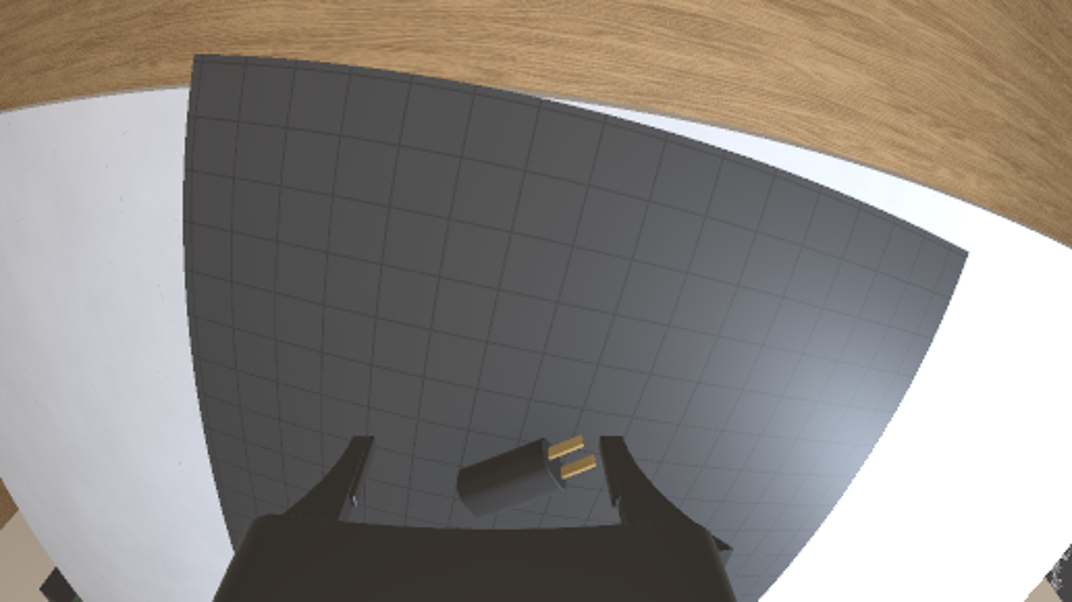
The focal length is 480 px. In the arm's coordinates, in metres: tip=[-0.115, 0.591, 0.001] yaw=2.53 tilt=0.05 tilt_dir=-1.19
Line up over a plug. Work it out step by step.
Plug: at (518, 476)
Where the gripper would land: (494, 379)
Error right in the image ≈ 0.010 m
Error up in the image ≈ -0.036 m
Image right, in the arm's axes = (cos(yaw), sin(yaw)) = (cos(2.53), sin(2.53)) = (-0.819, 0.574)
Image up, in the arm's axes = (-sin(yaw), cos(yaw)) = (-0.574, -0.819)
Move = error right · image right + error up · image up = 0.010 · (-0.819, 0.574) + (-0.036) · (-0.574, -0.819) = (0.012, 0.035) m
New position = tip + move = (-0.115, 0.591) + (0.012, 0.035) = (-0.103, 0.626) m
Length of the move = √(0.012² + 0.035²) = 0.037 m
Lined up to begin with (within 0.02 m)? 0.037 ≥ 0.02, so no
